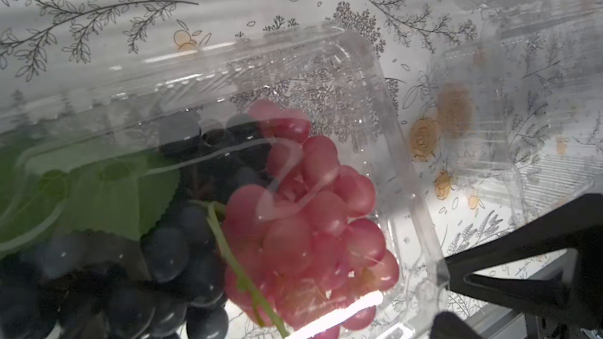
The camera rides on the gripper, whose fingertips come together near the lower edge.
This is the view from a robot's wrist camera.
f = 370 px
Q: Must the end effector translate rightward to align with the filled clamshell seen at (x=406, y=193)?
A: yes
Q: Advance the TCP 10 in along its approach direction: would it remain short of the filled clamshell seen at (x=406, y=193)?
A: no
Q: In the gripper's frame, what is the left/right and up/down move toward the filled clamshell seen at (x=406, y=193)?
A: 4.1 in to the right, 2.9 in down
